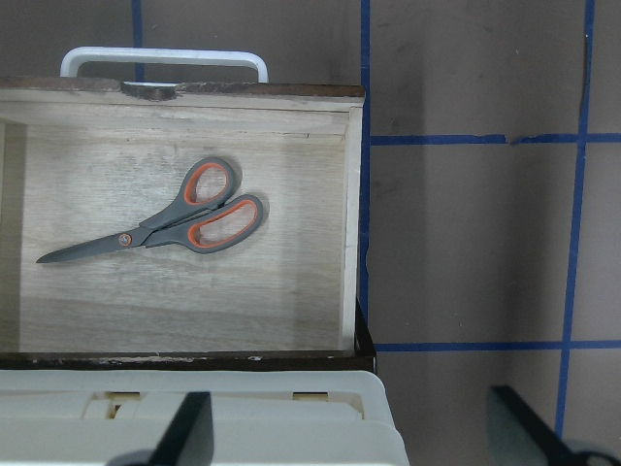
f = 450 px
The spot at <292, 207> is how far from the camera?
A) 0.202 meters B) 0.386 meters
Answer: B)
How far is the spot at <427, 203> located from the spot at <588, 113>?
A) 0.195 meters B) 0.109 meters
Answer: A)
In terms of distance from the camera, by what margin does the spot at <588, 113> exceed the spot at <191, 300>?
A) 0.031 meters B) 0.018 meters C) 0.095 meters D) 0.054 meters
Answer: C)
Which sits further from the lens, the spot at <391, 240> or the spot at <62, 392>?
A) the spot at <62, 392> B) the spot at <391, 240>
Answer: B)
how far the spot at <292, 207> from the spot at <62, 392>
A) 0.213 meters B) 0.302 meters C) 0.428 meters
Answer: A)
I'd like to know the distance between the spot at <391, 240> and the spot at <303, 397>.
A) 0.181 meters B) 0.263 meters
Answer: B)
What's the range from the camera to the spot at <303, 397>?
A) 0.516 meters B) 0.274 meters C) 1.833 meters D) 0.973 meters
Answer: B)
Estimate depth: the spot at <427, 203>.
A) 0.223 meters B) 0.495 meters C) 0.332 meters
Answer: B)
